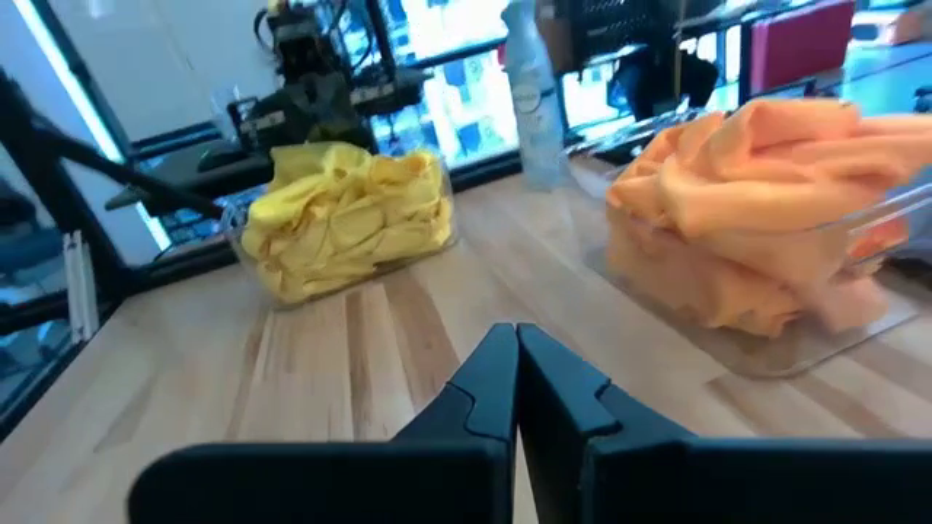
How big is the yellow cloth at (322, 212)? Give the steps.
Actual span ≈ 21.9 cm
Opposite edges: (242, 239), (443, 172)
Apparent span = √((443 − 242)² + (239 − 172)²) = 212 px
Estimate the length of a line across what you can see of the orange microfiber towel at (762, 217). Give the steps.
Actual span ≈ 15.1 cm
Opposite edges: (744, 330), (782, 101)
Apparent span = √((782 − 744)² + (330 − 101)²) = 232 px
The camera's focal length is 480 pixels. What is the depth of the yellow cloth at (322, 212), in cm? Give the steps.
Distance = focal length × actual span / apparent span = 480 × 21.9 / 212 = 49.6 cm
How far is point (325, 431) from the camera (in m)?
0.342
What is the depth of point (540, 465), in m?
0.081
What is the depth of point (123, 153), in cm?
264.5
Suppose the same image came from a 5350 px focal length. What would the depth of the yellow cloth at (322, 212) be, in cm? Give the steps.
Distance = focal length × actual span / apparent span = 5350 × 21.9 / 212 = 552.7 cm
